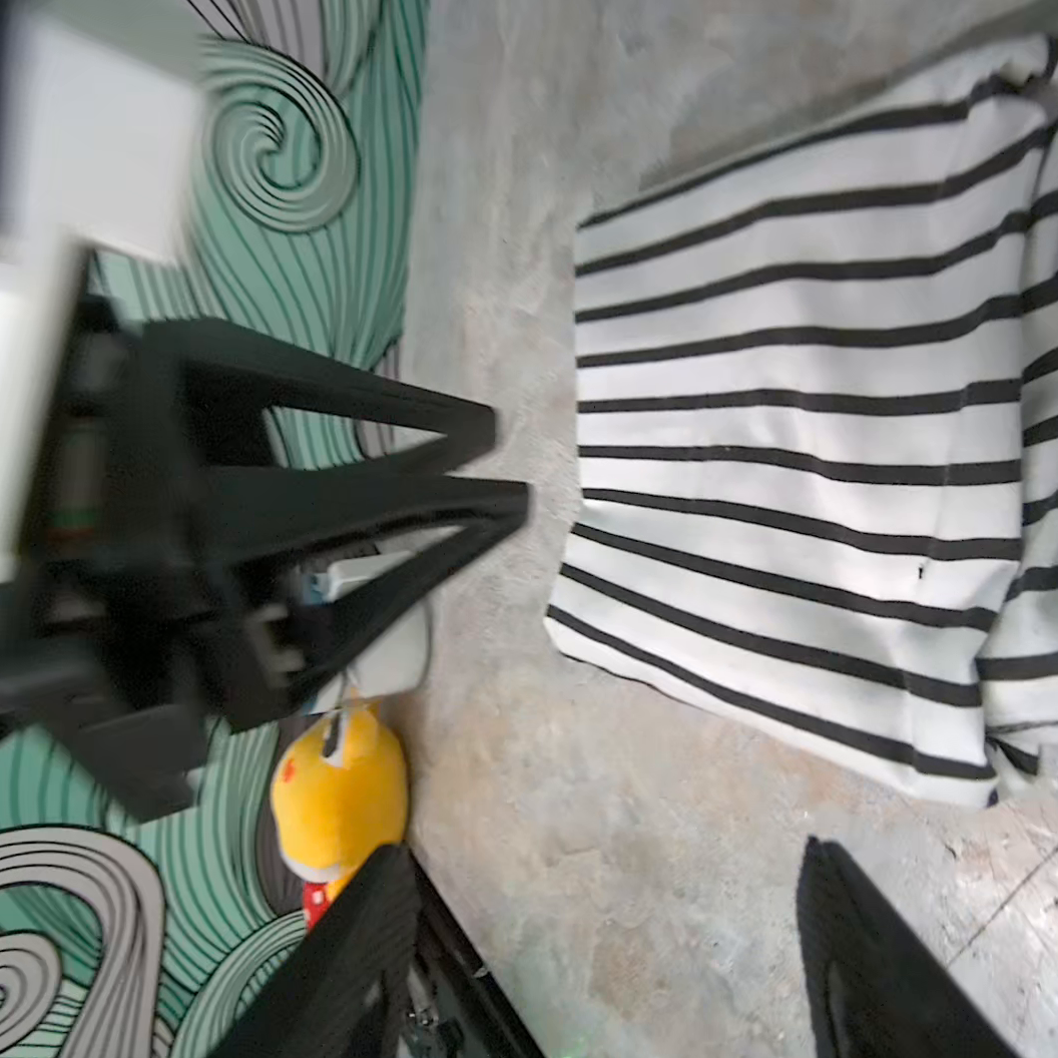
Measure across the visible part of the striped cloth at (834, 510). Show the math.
Physical size ≈ 19.2 cm
Endpoints: (825, 126), (840, 763)
Apparent size = √((840 − 825)² + (763 − 126)²) = 637 px
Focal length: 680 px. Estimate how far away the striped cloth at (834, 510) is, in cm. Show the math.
Distance = focal length × physical size ÷ apparent size = 680 × 19.2 ÷ 637 = 20.5 cm
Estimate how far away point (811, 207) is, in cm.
23.1
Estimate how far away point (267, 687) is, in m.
0.158
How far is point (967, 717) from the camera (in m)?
0.178
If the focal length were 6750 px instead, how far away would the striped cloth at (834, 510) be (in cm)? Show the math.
Distance = focal length × physical size ÷ apparent size = 6750 × 19.2 ÷ 637 = 203.5 cm
